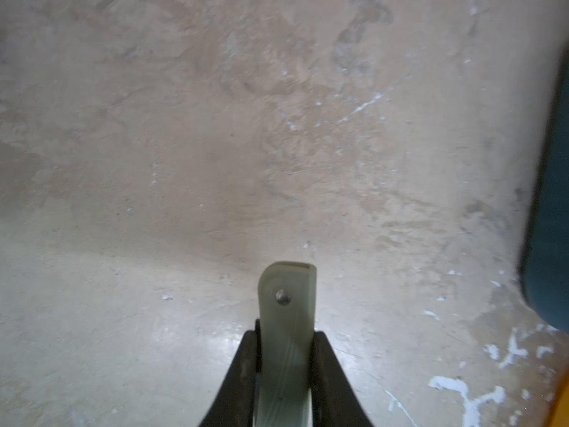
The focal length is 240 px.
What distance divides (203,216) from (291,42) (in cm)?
11.7

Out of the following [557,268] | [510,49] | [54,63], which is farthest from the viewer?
[510,49]

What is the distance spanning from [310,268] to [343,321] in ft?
0.32

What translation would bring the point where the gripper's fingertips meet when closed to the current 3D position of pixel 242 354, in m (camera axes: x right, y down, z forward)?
(-0.014, -0.006, -0.016)

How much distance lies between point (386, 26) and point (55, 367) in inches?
11.13

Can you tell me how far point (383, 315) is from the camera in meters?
0.17

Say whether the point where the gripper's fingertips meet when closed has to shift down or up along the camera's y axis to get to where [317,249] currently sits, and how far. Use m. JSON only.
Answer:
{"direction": "up", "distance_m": 0.027}

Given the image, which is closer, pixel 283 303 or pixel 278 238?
pixel 283 303

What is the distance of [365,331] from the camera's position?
169 mm

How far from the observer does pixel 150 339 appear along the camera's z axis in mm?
143

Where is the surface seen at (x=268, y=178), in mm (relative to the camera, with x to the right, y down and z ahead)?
(-10, -21, 152)

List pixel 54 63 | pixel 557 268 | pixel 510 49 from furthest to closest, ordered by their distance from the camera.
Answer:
pixel 510 49
pixel 557 268
pixel 54 63

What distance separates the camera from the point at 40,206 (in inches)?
5.14

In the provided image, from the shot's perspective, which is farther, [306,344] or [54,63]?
[54,63]

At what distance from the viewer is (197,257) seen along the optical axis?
0.479 ft

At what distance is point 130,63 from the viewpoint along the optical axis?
0.443ft

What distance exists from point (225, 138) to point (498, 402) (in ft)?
0.93

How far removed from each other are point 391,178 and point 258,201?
0.307 ft

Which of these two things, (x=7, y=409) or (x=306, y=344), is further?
(x=7, y=409)

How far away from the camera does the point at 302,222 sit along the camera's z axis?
0.516 feet

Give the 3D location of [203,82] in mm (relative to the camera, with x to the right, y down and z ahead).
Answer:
(-49, -73, 142)

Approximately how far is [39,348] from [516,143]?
342 mm

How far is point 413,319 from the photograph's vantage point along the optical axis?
0.18m

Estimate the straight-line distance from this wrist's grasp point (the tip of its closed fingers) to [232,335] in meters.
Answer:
0.07

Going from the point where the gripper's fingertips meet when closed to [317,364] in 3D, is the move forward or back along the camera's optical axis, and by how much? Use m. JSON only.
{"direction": "back", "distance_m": 0.018}

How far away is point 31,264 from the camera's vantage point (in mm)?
131

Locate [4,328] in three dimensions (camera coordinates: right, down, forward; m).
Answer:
(-0.153, 0.059, 0.130)
